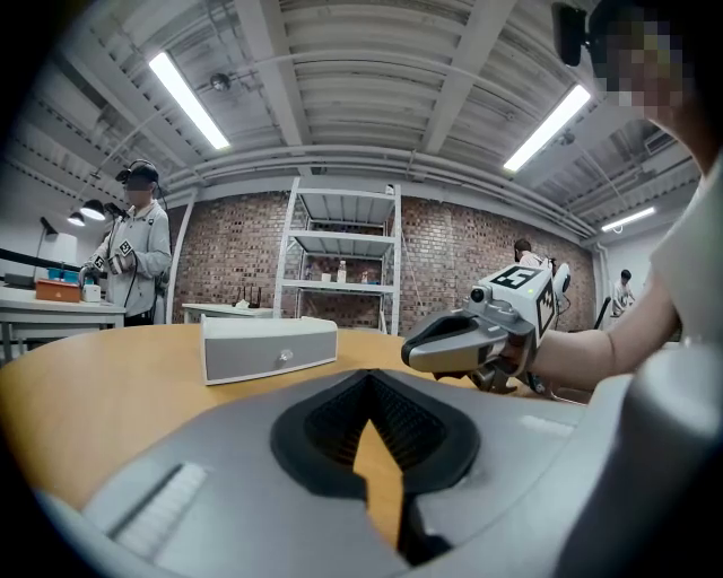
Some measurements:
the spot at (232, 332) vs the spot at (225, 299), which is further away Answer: spot at (225, 299)
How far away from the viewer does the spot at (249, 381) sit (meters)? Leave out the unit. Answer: 0.242
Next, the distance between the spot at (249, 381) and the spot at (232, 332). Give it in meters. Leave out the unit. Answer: 0.090
